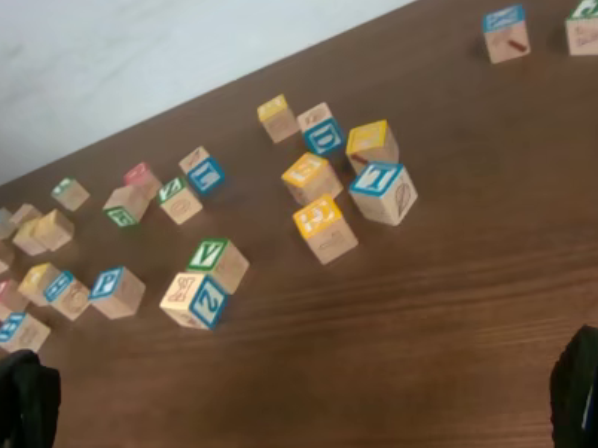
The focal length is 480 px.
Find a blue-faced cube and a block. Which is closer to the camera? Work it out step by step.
Blue-faced cube: pixel (319, 125), depth: about 41.9 cm
Block: pixel (597, 24), depth: about 33.9 cm
Comparison: 33.9 < 41.9
Closer to the camera: block
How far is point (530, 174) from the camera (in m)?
0.309
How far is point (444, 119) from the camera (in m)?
0.389
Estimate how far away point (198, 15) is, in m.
0.609
